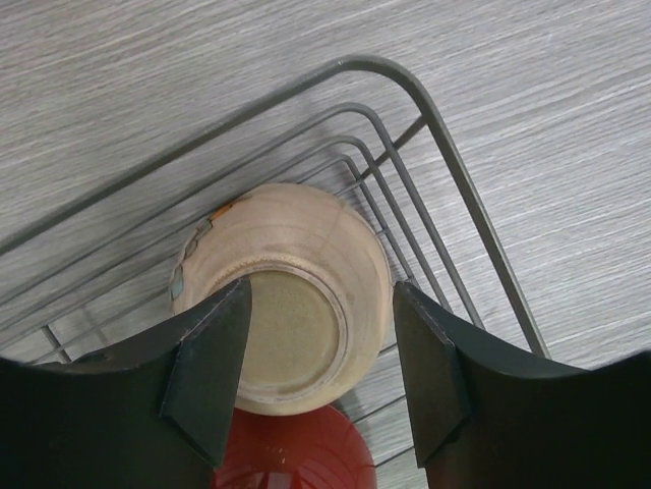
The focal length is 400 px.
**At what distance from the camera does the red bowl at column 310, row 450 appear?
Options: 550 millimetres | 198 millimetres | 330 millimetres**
198 millimetres

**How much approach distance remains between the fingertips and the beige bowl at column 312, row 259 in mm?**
12 millimetres.

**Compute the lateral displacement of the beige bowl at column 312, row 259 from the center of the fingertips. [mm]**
Left 3 millimetres.

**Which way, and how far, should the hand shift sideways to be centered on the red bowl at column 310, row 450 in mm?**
Left 5 millimetres.

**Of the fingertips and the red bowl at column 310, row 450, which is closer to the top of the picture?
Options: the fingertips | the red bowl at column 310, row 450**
the fingertips

